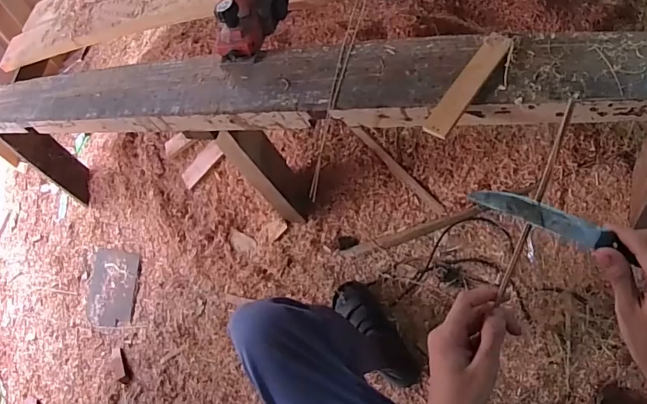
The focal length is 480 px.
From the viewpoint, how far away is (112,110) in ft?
2.947

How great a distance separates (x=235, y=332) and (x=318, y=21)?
3.240ft

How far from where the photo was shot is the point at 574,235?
0.349 m

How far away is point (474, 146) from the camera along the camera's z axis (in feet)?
3.446

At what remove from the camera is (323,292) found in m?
1.157

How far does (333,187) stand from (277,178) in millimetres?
173

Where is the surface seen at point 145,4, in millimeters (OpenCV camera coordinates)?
(-463, -430, 1031)

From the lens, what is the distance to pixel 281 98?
720mm

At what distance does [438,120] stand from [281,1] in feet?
1.273

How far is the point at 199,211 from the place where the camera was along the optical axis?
1382mm

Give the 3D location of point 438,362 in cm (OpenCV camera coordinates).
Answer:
(9.1, 14.3, 39.5)

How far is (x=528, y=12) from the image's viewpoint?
1.122 meters

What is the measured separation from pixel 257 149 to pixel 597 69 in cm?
67.7

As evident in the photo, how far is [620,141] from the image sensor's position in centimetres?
92.5

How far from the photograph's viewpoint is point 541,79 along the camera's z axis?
0.575 m

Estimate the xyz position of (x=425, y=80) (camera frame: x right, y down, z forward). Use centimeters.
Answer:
(14.0, -16.9, 63.6)
